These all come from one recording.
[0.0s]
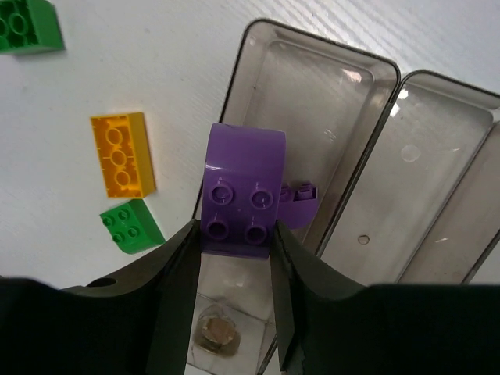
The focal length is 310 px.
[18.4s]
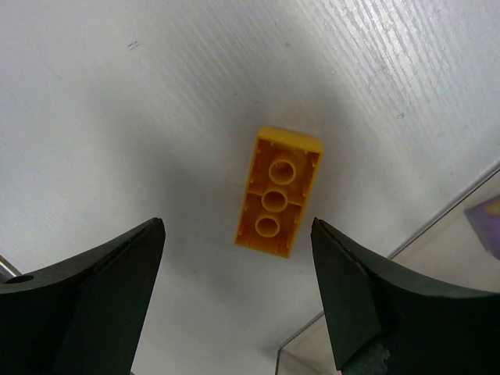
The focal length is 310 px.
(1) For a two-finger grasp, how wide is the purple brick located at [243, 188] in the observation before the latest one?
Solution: 3.5 centimeters
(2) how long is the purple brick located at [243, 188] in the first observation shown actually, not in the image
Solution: 5.3 centimeters
